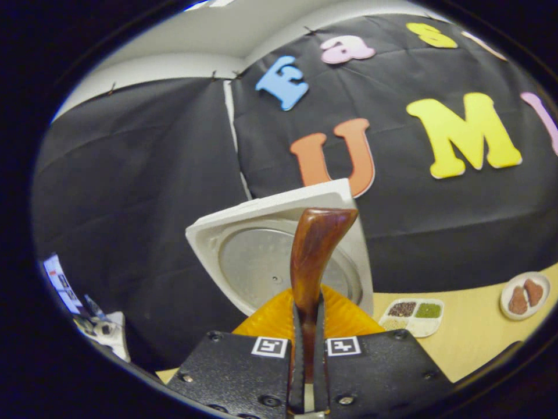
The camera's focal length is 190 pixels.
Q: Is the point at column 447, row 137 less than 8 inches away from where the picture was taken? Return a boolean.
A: false
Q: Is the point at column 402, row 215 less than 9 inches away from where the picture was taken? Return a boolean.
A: false
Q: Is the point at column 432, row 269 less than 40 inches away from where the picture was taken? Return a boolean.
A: true
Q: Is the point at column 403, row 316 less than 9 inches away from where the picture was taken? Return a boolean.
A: false
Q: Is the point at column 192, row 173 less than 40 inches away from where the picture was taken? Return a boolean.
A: true
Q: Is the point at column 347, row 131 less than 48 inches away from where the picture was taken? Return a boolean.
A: true
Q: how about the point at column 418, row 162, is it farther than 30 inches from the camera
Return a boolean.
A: false
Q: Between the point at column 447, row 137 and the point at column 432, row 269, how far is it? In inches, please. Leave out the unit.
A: 19
